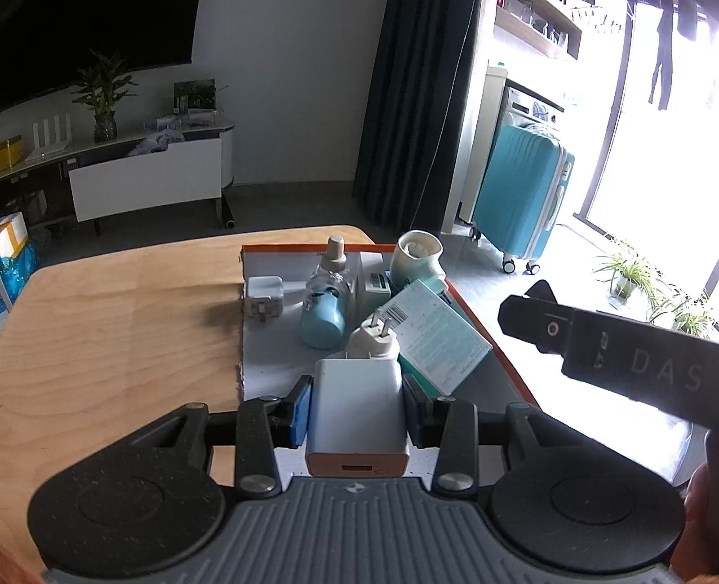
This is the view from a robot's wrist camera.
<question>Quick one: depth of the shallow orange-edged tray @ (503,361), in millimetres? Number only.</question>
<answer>290</answer>
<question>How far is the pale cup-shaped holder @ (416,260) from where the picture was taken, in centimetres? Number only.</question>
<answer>32.9</answer>
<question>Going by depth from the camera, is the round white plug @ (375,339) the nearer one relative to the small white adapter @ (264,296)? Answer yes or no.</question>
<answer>yes</answer>
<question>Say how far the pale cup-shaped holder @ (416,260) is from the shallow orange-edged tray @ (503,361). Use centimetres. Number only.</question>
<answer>12.9</answer>
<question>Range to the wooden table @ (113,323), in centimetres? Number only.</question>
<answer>30.4</answer>
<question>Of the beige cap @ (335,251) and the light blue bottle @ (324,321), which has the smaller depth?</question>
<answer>light blue bottle</answer>
